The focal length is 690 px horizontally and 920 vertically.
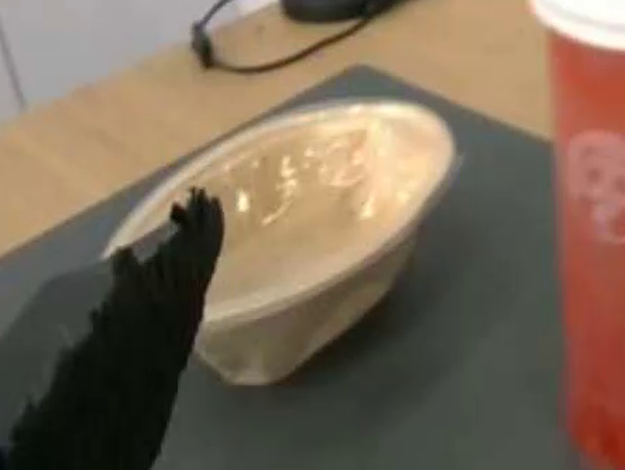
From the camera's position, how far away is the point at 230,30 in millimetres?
855

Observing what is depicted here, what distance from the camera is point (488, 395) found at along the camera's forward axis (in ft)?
1.22

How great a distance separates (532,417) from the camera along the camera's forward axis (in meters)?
0.35

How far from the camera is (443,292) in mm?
441

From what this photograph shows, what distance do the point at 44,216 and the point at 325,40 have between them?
314 millimetres

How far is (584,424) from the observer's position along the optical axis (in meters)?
0.31

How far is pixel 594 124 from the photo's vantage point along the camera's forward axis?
0.24 metres

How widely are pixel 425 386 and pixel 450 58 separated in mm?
372

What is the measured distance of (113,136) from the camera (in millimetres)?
710

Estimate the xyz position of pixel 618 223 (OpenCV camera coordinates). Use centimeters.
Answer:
(11.8, -0.3, 24.8)

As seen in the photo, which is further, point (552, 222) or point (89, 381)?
point (552, 222)

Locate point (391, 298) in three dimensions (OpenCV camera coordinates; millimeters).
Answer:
(52, 31, 446)

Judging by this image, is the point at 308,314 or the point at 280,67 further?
the point at 280,67

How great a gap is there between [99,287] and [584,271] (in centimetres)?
22.2

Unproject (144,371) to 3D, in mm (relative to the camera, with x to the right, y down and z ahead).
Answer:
(-23, 15, 105)

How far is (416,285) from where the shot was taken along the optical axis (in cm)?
45.1

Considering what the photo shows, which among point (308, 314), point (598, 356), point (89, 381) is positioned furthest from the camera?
point (308, 314)

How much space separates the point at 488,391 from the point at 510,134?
0.24m

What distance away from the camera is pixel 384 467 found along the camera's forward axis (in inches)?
14.04

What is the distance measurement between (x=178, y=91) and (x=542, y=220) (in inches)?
16.60

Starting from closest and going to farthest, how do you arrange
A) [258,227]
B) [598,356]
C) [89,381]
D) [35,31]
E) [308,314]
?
[89,381], [598,356], [308,314], [258,227], [35,31]

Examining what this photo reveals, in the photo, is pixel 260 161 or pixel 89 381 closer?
pixel 89 381

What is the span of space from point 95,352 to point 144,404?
1.4 cm
